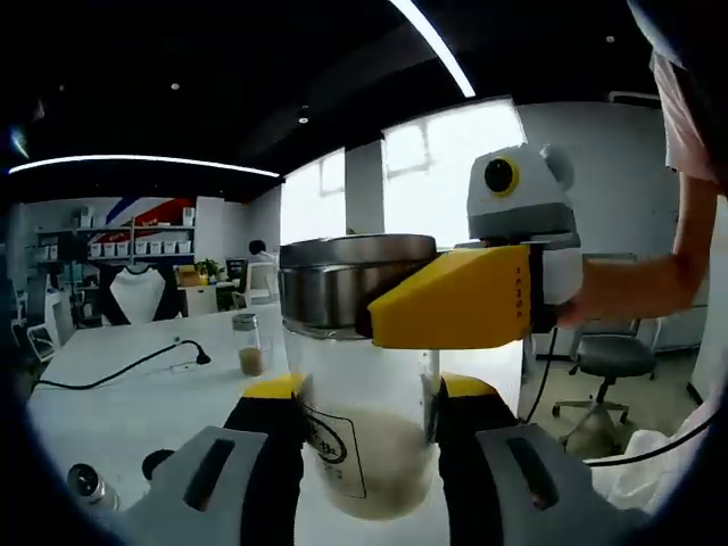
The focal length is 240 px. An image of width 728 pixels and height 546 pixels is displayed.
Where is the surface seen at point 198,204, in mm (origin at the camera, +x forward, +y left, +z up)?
(3889, 3613, 1379)

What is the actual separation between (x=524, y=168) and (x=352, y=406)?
0.151 metres

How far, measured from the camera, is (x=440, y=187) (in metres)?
2.369

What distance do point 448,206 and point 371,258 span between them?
249.0 cm

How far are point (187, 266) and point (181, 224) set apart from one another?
7.249 feet

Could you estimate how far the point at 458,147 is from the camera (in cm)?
217.8

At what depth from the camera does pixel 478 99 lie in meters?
1.892

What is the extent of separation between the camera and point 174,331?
60.6 cm

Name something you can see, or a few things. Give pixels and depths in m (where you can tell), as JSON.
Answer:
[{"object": "seasoning bottle", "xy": [361, 421], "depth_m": 0.069}, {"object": "white table", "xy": [137, 398]}]

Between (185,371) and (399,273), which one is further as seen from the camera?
(185,371)

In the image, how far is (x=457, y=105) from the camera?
6.720 ft

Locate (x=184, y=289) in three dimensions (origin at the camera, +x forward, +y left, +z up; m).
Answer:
(2.040, 2.062, -0.211)

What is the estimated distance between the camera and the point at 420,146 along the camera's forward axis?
8.088ft

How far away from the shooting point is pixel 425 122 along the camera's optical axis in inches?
93.32

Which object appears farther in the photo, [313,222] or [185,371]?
[313,222]

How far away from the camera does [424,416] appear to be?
7.6cm

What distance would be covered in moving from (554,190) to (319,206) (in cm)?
367.2

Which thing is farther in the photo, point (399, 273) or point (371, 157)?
point (371, 157)
